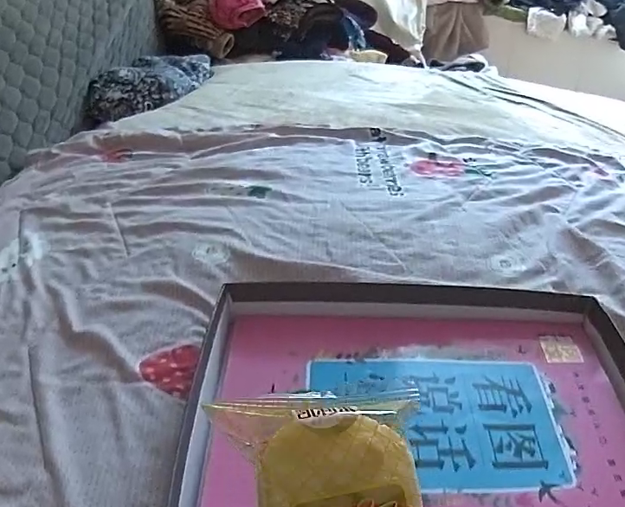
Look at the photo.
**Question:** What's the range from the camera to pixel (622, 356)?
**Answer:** 35.4 cm.

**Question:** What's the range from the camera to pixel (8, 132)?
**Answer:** 82.9 cm.

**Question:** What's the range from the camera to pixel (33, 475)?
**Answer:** 28.8 cm.

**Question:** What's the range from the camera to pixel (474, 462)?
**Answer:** 30.0 cm.

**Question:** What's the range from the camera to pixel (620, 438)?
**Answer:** 30.8 cm.

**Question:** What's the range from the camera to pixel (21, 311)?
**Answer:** 43.5 cm.

